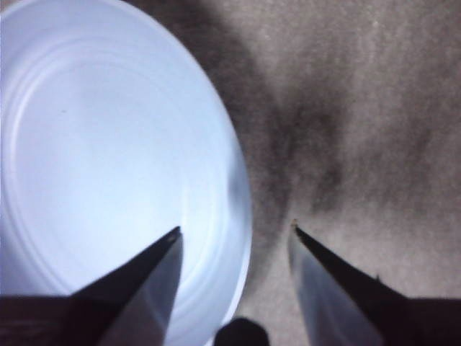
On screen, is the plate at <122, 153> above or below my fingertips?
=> In the photo, the plate at <122, 153> is above the fingertips.
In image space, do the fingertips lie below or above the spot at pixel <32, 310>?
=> The fingertips appear above the spot at pixel <32, 310> in the photo.
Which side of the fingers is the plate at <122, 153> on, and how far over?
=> Measured left/right from the fingertips, the plate at <122, 153> sits 6cm to the left.
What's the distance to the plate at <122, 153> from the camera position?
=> The distance from the camera to the plate at <122, 153> is 17cm.
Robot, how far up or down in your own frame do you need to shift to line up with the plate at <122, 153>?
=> On the wrist cam picture, the plate at <122, 153> is away from where the fingers aim, vertically, by 2cm up.
